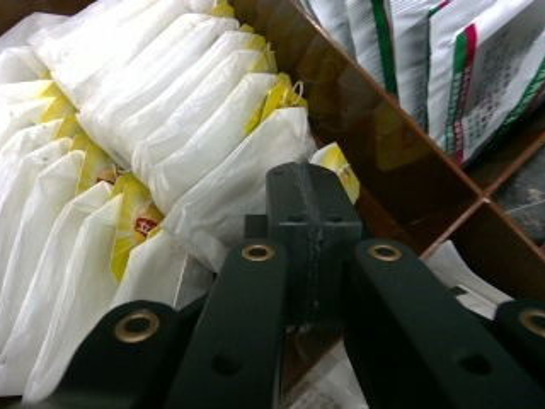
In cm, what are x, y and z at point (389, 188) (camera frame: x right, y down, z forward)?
(3.9, -0.5, 12.3)

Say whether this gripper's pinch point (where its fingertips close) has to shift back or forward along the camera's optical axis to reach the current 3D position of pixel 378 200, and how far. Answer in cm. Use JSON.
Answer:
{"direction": "forward", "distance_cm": 2.2}

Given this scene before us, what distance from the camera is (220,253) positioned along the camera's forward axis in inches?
4.25

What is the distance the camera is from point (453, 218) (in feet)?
0.309

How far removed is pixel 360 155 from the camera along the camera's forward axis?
125 mm

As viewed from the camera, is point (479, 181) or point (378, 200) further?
point (378, 200)

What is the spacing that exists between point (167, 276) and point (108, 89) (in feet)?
0.184

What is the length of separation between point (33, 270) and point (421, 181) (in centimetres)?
11.0

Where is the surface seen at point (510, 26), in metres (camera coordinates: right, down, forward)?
(0.068, -0.051, 0.105)

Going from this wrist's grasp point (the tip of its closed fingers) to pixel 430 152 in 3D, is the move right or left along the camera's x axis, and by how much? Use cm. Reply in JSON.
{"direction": "right", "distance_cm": 3.2}

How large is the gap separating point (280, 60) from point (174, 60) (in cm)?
3.7

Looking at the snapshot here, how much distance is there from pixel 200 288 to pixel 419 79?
9.0 cm

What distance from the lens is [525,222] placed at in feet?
0.347

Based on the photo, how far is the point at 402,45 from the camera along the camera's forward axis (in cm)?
10.2

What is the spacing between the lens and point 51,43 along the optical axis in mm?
106

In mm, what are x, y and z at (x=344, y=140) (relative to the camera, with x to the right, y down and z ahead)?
(25, -22, 127)

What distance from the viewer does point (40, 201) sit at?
0.101 m

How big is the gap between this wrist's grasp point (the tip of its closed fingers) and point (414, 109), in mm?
46

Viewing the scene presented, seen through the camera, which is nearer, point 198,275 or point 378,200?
point 198,275

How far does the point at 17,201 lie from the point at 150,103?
0.147 feet

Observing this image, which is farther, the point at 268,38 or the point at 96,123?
the point at 268,38

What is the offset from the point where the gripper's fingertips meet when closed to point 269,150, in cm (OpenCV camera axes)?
(-1.1, -1.8, 0.0)

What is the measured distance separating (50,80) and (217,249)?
7.1cm

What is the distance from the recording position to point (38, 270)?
0.317 feet

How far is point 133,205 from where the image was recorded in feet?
0.363
